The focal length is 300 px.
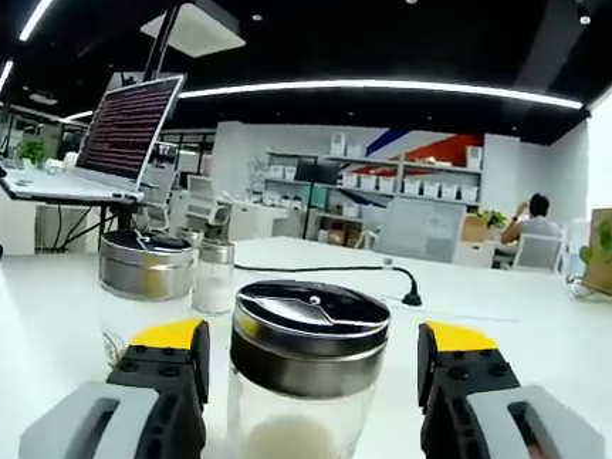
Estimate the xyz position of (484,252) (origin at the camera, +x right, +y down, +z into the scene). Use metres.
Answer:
(1.656, 0.260, 2.440)

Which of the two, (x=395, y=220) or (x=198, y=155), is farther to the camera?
(x=198, y=155)

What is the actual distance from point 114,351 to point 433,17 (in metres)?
3.243

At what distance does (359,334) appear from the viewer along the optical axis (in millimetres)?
83

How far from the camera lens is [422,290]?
0.622 m

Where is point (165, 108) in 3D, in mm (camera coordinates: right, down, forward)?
(-273, -223, 495)

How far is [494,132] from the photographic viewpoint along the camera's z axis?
4.408 meters

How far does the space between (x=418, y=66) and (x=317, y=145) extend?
245.4cm

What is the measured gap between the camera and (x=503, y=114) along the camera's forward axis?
392.6 centimetres

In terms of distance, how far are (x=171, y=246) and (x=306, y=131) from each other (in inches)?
214.21

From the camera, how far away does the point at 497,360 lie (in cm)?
7.4

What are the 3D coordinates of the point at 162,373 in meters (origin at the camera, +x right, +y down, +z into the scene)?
(-0.039, 0.040, 0.068)

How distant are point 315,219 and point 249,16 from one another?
3.516 metres

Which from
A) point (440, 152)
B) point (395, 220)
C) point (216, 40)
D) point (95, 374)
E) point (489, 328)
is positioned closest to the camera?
point (95, 374)

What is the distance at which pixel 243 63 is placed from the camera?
376.9 centimetres

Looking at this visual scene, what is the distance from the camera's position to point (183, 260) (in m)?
0.152

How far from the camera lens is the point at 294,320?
8.6cm

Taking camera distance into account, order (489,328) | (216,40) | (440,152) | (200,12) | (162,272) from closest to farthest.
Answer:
(162,272), (489,328), (200,12), (216,40), (440,152)

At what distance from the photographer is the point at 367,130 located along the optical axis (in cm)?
528.1

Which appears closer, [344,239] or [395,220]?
[395,220]

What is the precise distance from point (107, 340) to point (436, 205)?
1.581 metres

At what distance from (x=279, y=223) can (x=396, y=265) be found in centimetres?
326.4
